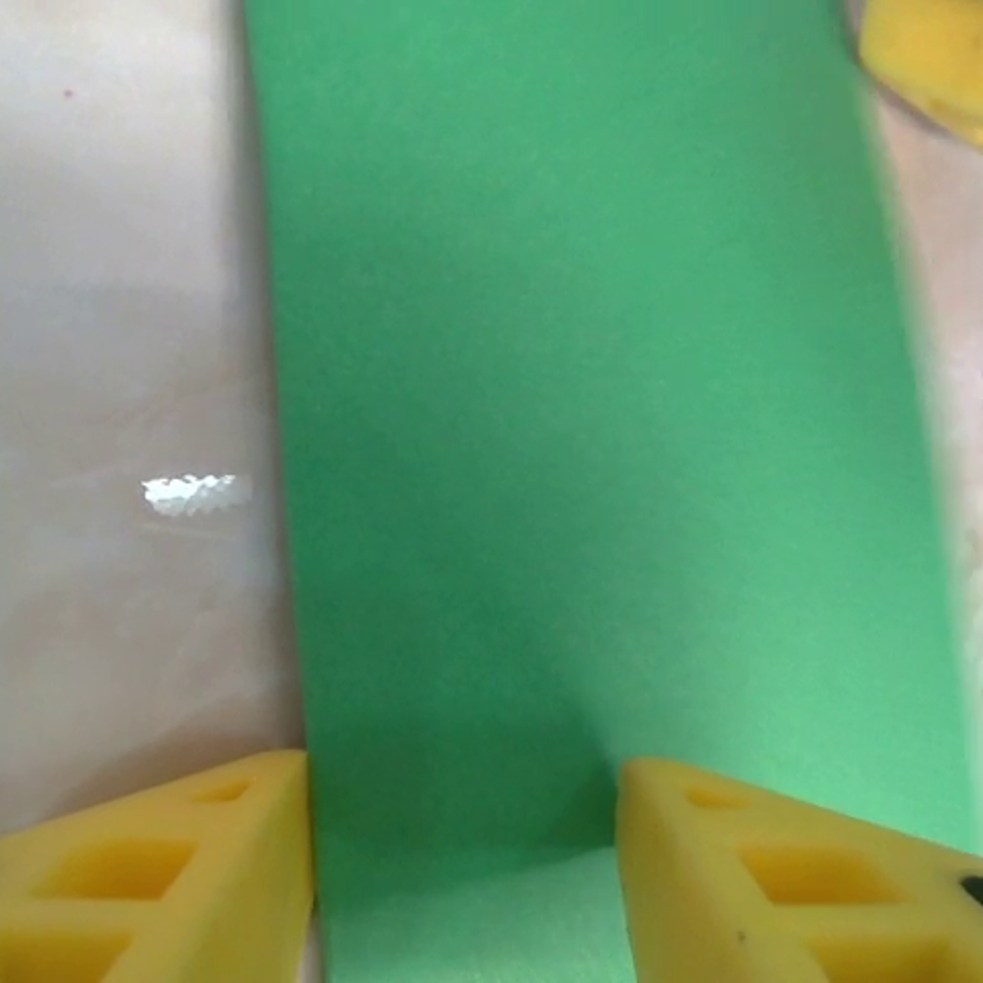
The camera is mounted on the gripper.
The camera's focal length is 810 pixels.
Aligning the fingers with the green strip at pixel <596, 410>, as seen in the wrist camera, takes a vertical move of 1.3 in up.
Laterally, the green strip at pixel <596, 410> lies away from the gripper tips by 0.7 in right.
